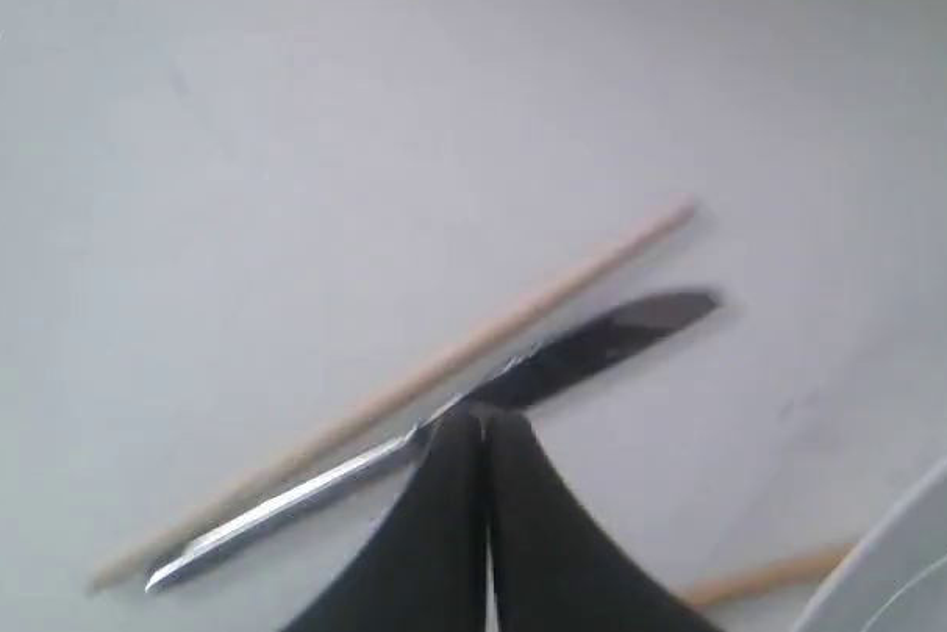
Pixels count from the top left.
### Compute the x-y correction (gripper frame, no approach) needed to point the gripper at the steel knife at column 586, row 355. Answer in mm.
To center the steel knife at column 586, row 355 on the tool axis, the gripper moves 38 millimeters to the right and 26 millimeters down.

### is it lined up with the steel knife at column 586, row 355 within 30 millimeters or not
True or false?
false

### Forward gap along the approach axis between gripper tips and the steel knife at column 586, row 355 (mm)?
Roughly 125 millimeters ahead of the tips.

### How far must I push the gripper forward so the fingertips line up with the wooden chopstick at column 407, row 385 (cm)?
12.7 centimeters more.

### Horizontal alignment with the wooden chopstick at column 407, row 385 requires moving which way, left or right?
Looks like left.

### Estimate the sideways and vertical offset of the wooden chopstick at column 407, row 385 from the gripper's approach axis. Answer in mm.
It's 20 millimeters to the left and 38 millimeters down in the gripper's frame.

